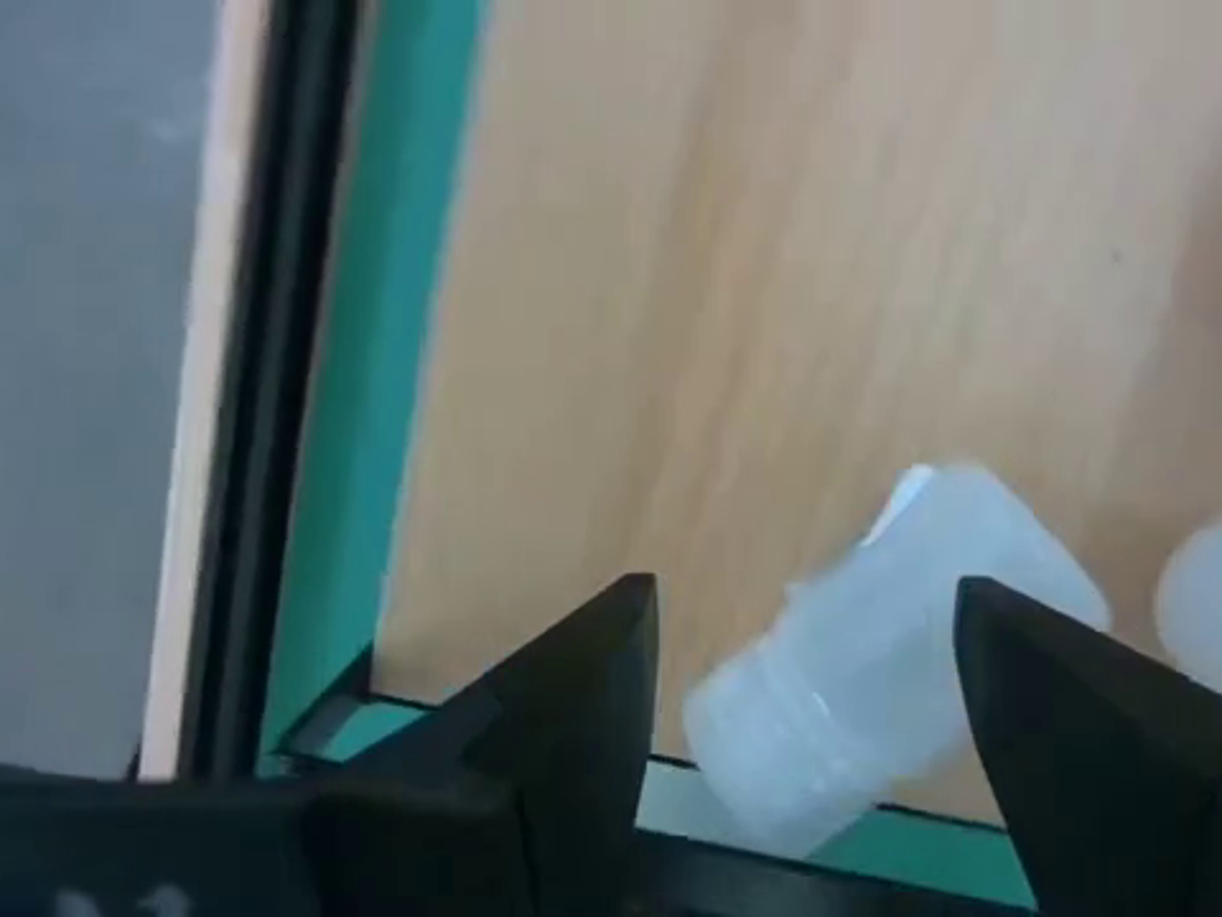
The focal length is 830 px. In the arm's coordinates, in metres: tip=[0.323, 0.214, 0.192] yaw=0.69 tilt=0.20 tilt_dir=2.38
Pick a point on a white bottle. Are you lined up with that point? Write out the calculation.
White bottle: pixel (882, 663)
Going straight down, the gripper lands at: (798, 542)
Offset right in the image ≈ 0.013 m
Offset up in the image ≈ -0.019 m
Image right, in the arm's axes = (cos(yaw), sin(yaw)) = (cos(0.69), sin(0.69)) = (0.771, 0.637)
Image up, in the arm's axes = (-sin(yaw), cos(yaw)) = (-0.637, 0.771)
Move = offset right × image right + offset up × image up = 0.013 × (0.771, 0.637) + (-0.019) × (-0.637, 0.771) = (0.022, -0.006) m
New position = tip + move = (0.323, 0.214) + (0.022, -0.006) = (0.345, 0.208) m
Length of the move = √(0.022² + (-0.006)²) = 0.023 m
Lined up (within 0.02 m)? 0.023 ≥ 0.02, so no
